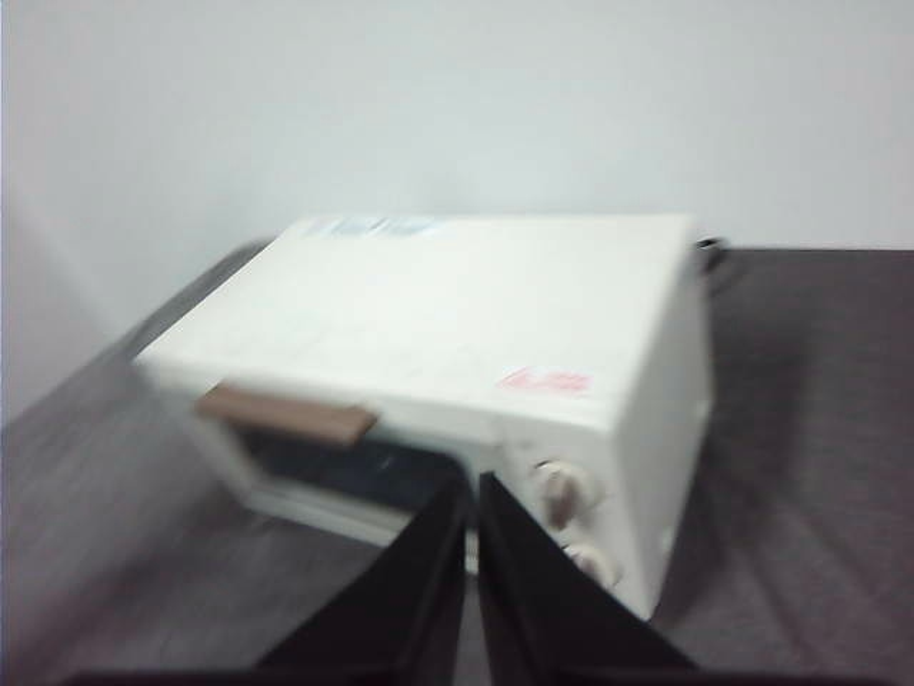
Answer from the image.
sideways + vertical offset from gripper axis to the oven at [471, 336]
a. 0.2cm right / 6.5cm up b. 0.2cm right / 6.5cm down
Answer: b.
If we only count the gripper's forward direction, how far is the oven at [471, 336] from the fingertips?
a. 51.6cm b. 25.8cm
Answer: b.
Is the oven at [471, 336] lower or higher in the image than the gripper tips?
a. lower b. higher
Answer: b.
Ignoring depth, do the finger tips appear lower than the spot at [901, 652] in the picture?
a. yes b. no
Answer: b.
